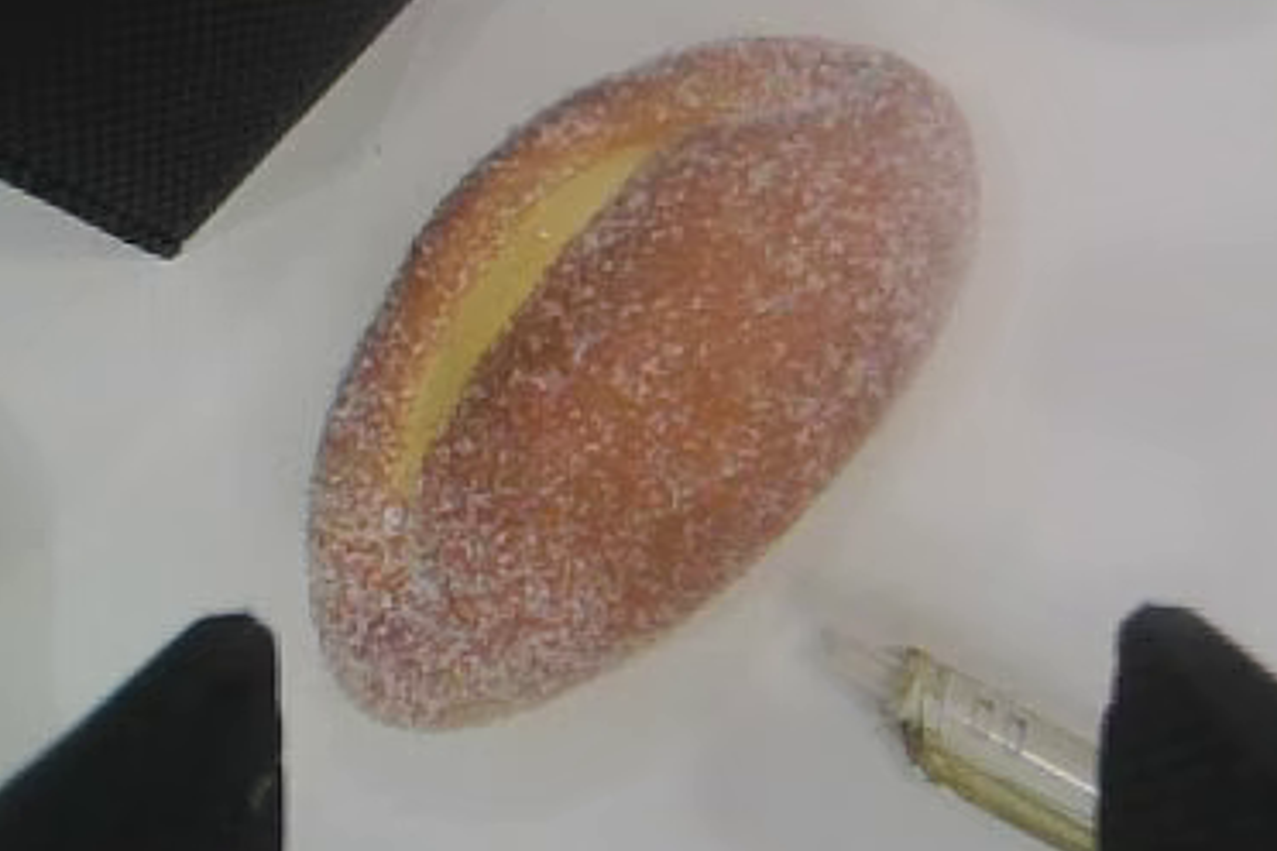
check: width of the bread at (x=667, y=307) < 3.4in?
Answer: yes
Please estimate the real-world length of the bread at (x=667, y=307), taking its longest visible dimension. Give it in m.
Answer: 0.11m
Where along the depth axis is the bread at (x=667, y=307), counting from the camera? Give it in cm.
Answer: 20cm
